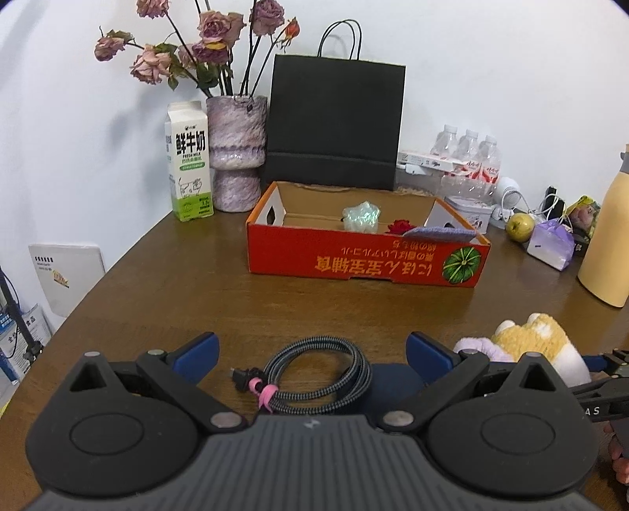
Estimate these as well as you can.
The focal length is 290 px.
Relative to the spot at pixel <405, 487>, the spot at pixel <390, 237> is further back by 31.1 cm.
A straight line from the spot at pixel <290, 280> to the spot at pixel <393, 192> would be 29.7 cm long.
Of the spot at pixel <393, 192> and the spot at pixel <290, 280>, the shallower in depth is the spot at pixel <290, 280>.
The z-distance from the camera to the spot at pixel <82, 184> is 65.1 cm.
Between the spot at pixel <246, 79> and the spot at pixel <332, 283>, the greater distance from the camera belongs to the spot at pixel <246, 79>.
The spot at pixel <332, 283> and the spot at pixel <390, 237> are 9.4 cm apart.
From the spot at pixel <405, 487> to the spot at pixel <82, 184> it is 96.8 cm.
